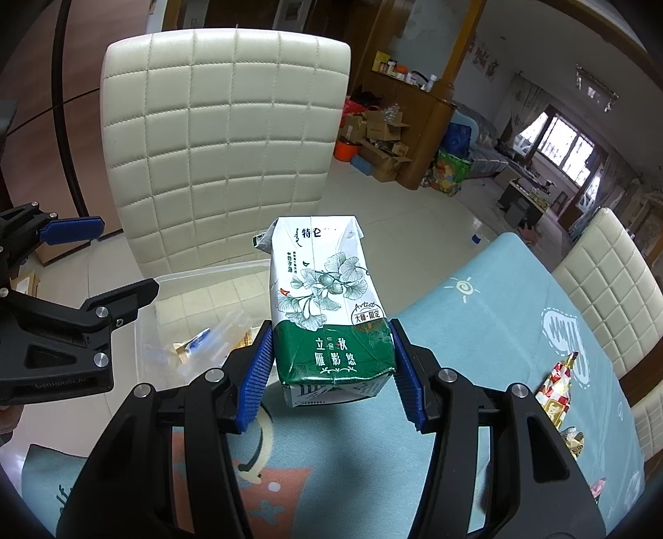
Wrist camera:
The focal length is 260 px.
distance from camera to the green-and-white milk carton seen at (x=327, y=307) in metres? Tell me briefly. -> Approximately 0.12 meters.
What's the depth to point (x=511, y=118) in metres? Tell me briefly. -> 3.73 meters, roughly.
With the bench seen at (x=476, y=344) as zero, what's the depth of point (x=191, y=109) in metres? Tell me briefly. -> 0.05 meters more distance.
Tell me how far into the scene point (x=273, y=471) sits, measured from the camera. In metres, please. Tell me briefly. -> Around 0.11 meters.
